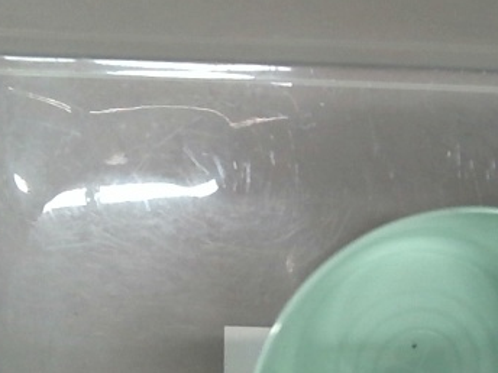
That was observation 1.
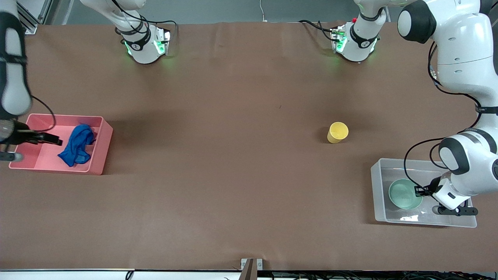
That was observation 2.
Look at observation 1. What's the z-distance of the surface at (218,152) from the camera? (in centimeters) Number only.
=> 19.9
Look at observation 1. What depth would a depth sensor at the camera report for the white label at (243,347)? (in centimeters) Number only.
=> 20.2
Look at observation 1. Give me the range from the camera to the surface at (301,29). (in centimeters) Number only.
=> 19.1
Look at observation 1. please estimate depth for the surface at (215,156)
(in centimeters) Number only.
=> 19.9
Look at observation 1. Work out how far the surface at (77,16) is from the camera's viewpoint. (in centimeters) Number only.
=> 19.9
